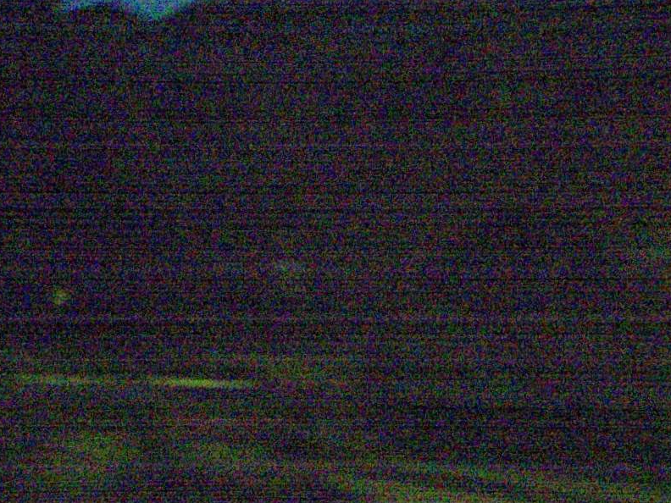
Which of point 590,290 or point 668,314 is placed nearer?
point 668,314

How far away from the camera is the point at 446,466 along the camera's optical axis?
8.96 m

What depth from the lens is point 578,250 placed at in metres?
13.5

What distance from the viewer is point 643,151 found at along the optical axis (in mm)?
12937

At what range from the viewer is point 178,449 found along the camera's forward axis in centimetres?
528

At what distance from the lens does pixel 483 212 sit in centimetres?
1405

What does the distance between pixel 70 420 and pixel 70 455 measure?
0.78ft

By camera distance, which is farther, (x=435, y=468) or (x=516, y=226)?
(x=516, y=226)

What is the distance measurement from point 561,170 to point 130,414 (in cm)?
982

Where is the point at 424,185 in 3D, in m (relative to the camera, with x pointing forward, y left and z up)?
(14.53, -1.49, 1.06)

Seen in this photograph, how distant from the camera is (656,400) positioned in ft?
40.7

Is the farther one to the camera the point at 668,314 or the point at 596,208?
the point at 596,208

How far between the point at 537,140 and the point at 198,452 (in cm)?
994

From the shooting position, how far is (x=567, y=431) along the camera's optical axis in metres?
10.9

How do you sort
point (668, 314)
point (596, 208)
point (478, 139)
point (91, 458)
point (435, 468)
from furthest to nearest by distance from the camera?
1. point (478, 139)
2. point (596, 208)
3. point (668, 314)
4. point (435, 468)
5. point (91, 458)

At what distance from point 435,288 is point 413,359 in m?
1.22

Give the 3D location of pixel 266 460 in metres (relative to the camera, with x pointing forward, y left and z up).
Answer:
(5.58, 0.47, -1.37)

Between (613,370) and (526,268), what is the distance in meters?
2.05

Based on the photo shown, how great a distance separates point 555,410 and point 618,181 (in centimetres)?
350

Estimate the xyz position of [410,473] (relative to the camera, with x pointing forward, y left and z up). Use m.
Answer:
(8.78, -0.79, -2.28)

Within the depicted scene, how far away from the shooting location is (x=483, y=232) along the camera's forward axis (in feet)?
46.4

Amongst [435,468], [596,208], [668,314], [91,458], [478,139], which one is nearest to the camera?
[91,458]

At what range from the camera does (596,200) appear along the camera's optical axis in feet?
43.4
